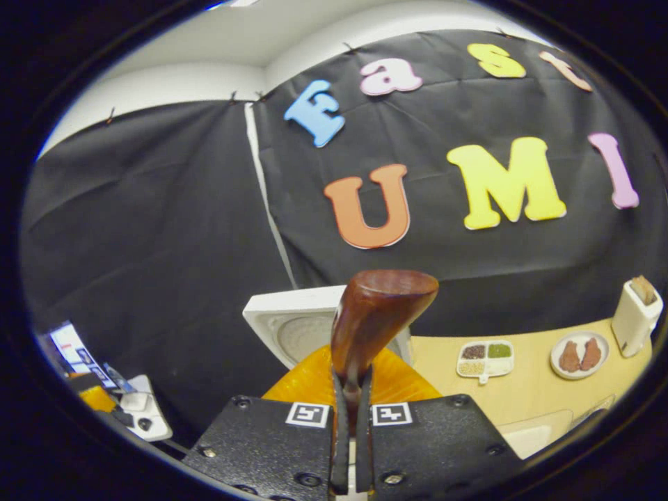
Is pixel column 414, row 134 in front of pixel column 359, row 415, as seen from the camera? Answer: no
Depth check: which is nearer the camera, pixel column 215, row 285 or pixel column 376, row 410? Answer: pixel column 376, row 410
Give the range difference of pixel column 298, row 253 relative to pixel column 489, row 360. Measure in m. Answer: 0.464
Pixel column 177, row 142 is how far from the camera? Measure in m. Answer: 0.828
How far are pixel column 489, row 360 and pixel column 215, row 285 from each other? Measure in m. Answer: 1.172
